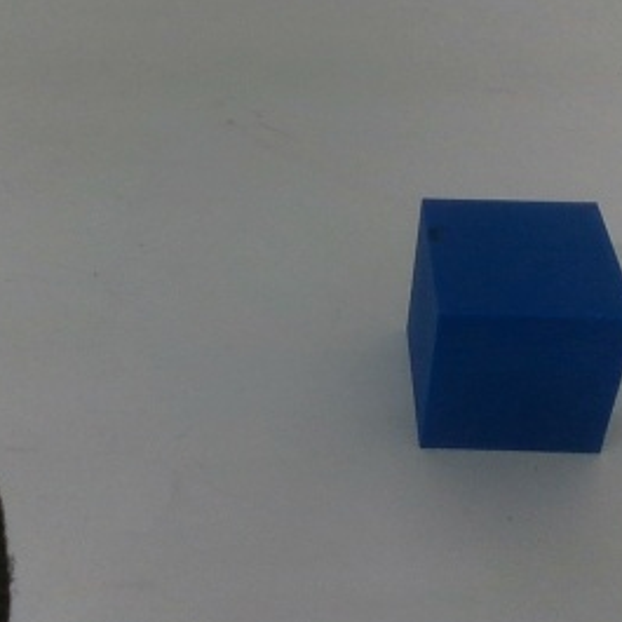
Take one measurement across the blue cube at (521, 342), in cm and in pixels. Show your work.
True size ≈ 7.0 cm
Endpoints: (518, 449), (525, 202)
Size in pixels = √((525 − 518)² + (449 − 202)²) = 247 px
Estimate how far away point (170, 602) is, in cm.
26.5
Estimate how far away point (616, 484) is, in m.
0.298
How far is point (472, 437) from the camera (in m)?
0.302
